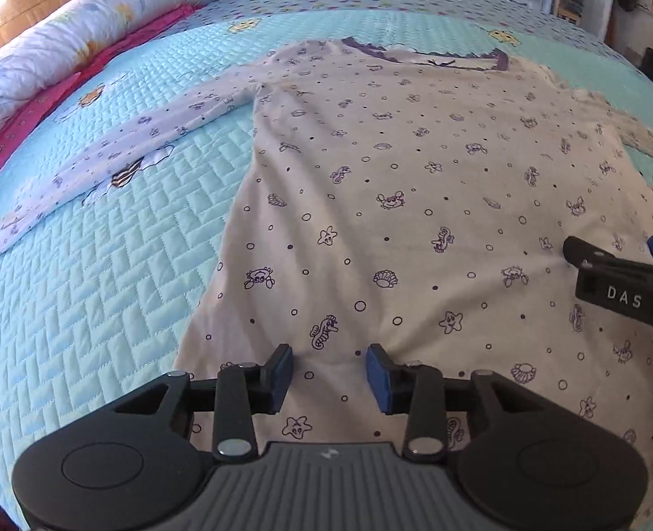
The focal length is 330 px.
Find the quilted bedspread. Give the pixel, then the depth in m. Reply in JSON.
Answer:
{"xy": [94, 283], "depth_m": 0.192}

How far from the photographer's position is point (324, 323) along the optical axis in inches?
6.24

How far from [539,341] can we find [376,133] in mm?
195

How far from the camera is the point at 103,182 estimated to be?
0.271 metres

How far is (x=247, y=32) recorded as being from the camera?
0.532 meters

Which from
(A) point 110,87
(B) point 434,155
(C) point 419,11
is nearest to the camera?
(B) point 434,155

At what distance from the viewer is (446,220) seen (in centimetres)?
18.8

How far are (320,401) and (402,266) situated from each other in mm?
83

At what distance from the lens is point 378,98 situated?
0.283 m

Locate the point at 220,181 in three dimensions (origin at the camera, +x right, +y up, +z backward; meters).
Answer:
(-0.084, 0.067, -0.240)

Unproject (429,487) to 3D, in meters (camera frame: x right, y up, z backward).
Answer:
(0.019, -0.040, -0.046)

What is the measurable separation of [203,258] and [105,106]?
44.2 cm

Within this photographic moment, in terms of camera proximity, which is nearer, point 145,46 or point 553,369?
point 553,369

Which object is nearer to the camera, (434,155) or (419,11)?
(434,155)

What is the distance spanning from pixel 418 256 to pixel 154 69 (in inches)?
23.82

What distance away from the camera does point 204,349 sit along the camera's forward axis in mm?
153

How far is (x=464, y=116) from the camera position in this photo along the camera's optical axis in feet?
0.849

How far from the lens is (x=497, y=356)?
0.138 meters
